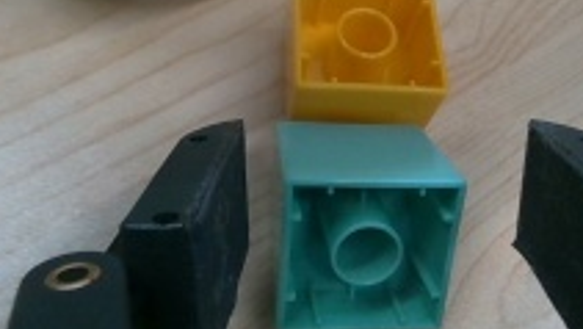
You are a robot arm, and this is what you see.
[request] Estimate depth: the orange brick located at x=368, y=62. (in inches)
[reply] 4.8
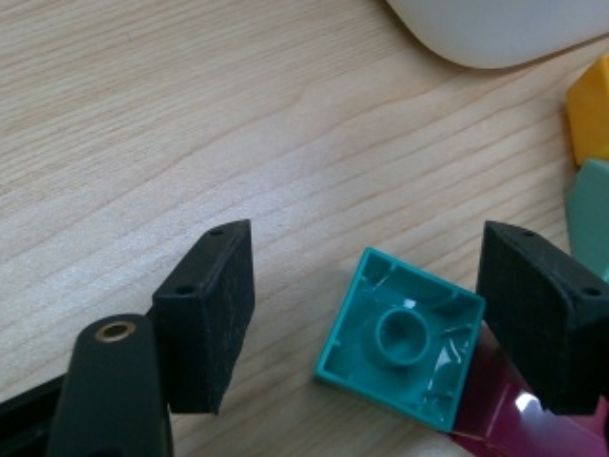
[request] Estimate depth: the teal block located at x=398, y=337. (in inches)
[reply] 3.4
